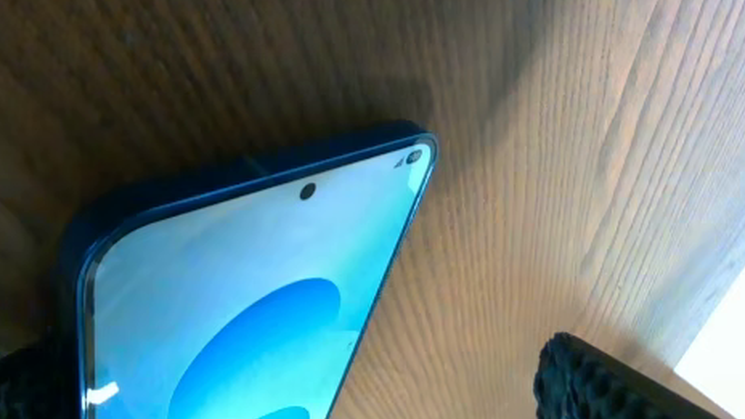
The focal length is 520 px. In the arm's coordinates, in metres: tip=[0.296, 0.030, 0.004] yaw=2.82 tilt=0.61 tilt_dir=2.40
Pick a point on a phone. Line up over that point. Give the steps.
Phone: at (227, 260)
Going straight down, the gripper lands at: (267, 312)
Error right in the image ≈ -0.007 m
Error up in the image ≈ 0.020 m
Image right, in the arm's axes = (cos(yaw), sin(yaw)) = (cos(2.82), sin(2.82)) = (-0.949, 0.316)
Image up, in the arm's axes = (-sin(yaw), cos(yaw)) = (-0.316, -0.949)
Move = error right · image right + error up · image up = -0.007 · (-0.949, 0.316) + 0.020 · (-0.316, -0.949) = (0.000, -0.021) m
Target = tip + move = (0.296, 0.030) + (0.000, -0.021) = (0.296, 0.009) m
Length of the move = √(0.000² + (-0.021)²) = 0.021 m
Lined up to begin with (within 0.02 m)? 0.021 ≥ 0.02, so no
